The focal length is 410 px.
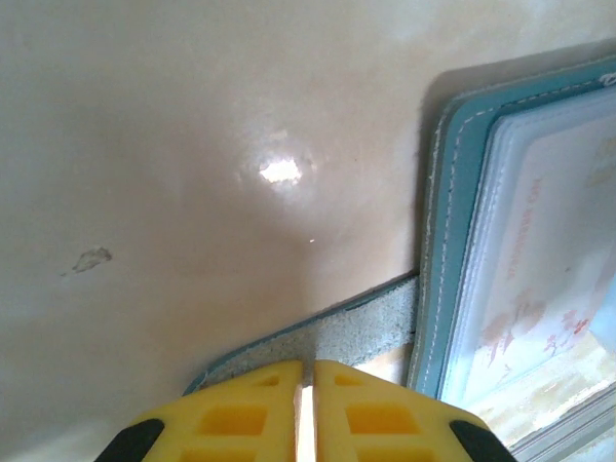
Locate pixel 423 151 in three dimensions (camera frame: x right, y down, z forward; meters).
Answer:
(0.022, -0.015, 0.077)

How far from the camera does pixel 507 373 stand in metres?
0.128

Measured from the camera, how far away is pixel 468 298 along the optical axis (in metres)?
0.093

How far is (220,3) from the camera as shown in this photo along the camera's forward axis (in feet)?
0.164

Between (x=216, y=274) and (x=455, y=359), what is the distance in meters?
0.070

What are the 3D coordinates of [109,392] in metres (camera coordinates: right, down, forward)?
(-0.037, 0.030, 0.073)

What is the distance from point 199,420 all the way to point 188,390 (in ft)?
0.060

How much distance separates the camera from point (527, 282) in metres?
0.101

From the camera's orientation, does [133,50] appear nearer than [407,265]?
Yes

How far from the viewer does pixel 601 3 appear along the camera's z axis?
7.7 centimetres

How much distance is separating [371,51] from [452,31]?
0.016 m

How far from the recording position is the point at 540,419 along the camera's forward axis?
19.9 centimetres

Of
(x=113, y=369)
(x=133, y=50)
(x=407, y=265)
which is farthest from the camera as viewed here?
(x=407, y=265)

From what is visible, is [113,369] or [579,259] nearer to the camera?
[113,369]

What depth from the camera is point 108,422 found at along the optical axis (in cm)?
7.7

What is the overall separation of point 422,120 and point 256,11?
0.116ft

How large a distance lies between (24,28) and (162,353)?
0.179 ft

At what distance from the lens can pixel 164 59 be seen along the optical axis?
50 millimetres

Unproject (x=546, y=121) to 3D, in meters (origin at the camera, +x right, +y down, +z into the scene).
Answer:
(0.045, -0.020, 0.075)

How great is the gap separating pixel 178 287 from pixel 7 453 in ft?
0.142

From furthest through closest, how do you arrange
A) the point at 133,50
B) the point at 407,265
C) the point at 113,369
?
the point at 407,265, the point at 113,369, the point at 133,50

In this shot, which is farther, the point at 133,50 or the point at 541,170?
the point at 541,170

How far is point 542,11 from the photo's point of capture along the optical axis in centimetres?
7.2
